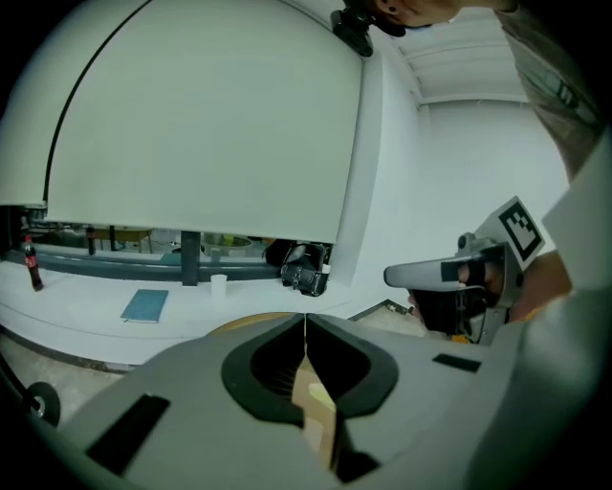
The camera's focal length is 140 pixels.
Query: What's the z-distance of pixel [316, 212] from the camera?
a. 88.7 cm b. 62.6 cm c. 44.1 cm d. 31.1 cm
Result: a
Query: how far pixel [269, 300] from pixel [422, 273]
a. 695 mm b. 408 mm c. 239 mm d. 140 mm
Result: a
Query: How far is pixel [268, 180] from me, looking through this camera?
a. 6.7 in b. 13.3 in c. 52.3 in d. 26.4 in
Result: d
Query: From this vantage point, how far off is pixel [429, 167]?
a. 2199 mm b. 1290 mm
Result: b
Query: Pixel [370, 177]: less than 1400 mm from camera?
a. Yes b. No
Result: a
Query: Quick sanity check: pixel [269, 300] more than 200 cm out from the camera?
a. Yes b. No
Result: b
